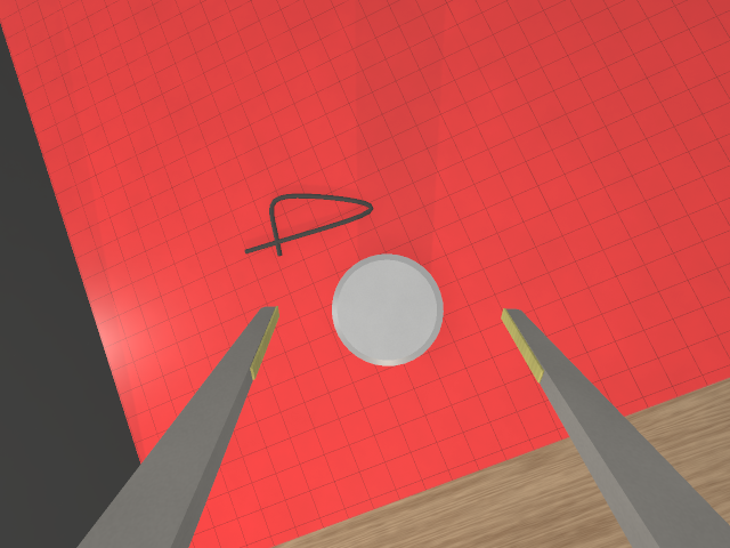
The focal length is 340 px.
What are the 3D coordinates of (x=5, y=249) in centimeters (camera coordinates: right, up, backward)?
(-54.3, 3.7, -50.9)

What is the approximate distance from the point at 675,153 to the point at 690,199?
4.2 centimetres

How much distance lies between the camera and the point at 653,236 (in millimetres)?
294

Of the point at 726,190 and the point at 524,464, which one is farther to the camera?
the point at 524,464

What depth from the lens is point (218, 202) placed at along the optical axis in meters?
0.345

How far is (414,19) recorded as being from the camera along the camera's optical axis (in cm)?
33.4

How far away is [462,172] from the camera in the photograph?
31.8 centimetres

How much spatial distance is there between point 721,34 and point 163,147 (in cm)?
53.8

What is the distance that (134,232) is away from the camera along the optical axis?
35.3cm

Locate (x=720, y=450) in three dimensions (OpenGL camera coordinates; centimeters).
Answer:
(101.6, -50.4, -96.5)

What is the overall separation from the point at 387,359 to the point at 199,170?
288 mm

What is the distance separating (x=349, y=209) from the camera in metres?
0.328

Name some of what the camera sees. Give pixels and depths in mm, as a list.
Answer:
- can [387, 309]: 196 mm

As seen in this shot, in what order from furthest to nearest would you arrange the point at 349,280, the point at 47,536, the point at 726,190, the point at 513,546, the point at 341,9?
the point at 513,546 > the point at 47,536 > the point at 341,9 > the point at 726,190 > the point at 349,280

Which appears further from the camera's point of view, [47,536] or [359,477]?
[47,536]

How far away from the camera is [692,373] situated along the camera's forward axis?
0.283 metres

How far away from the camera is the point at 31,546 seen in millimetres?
401

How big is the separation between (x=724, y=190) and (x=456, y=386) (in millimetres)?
286
